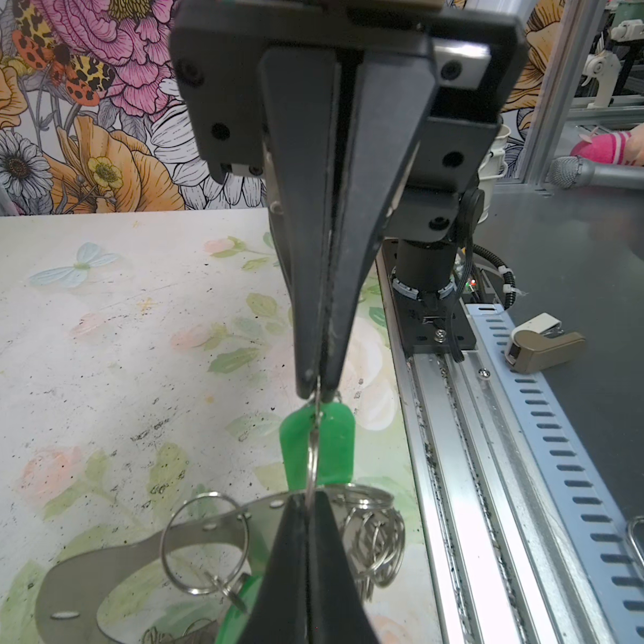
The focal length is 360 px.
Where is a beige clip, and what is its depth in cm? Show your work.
Pixel: (538, 352)
Opposite edges: (507, 351), (579, 353)
Apparent size = √((579 - 507)² + (353 - 351)²) = 72 px
Physical size ≈ 6.6 cm
Depth = focal length × physical size / apparent size = 360 × 6.6 / 72 = 33.0 cm
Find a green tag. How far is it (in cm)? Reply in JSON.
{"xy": [341, 468], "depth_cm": 11.4}
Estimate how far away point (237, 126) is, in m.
0.117
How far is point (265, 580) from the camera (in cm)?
6.7
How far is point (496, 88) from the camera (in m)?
0.110
